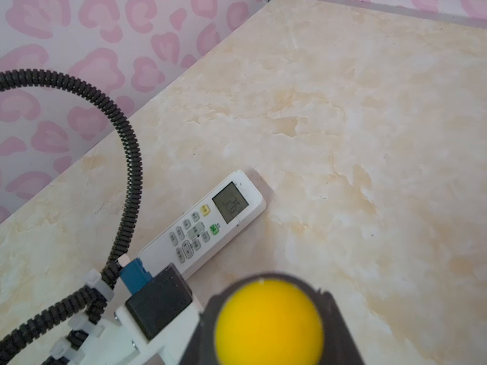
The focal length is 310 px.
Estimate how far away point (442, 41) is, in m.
0.354
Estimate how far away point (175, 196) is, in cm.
35.8
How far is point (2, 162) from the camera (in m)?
0.504
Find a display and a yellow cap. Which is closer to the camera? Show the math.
Display: at (229, 199), depth ≈ 30.6 cm
Yellow cap: at (280, 348), depth ≈ 5.9 cm
Comparison: 5.9 < 30.6
Closer: yellow cap
